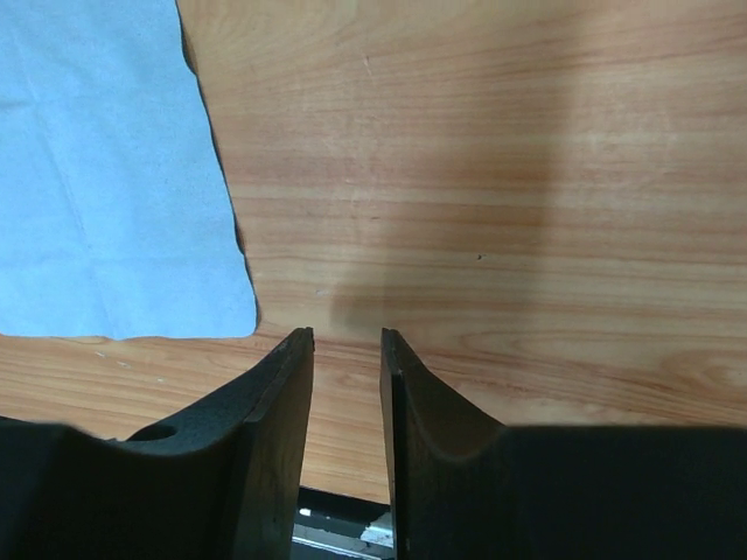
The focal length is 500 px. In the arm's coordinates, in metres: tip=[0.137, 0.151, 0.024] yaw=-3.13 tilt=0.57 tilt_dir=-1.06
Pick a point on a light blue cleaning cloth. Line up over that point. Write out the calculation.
Light blue cleaning cloth: pixel (41, 117)
Spot straight below the gripper: (357, 325)
Gap right in the image ≈ -0.107 m
Gap up in the image ≈ 0.061 m
Image right, in the arm's axes = (cos(yaw), sin(yaw)) = (cos(-3.13), sin(-3.13)) = (-1.000, -0.012)
Image up, in the arm's axes = (-sin(yaw), cos(yaw)) = (0.012, -1.000)
Move = gap right × image right + gap up × image up = -0.107 × (-1.000, -0.012) + 0.061 × (0.012, -1.000) = (0.108, -0.060) m
New position = tip + move = (0.137, 0.151) + (0.108, -0.060) = (0.245, 0.091) m
Length of the move = √(0.108² + (-0.060)²) = 0.124 m
Already lined up (within 0.02 m)? 0.124 ≥ 0.02, so no
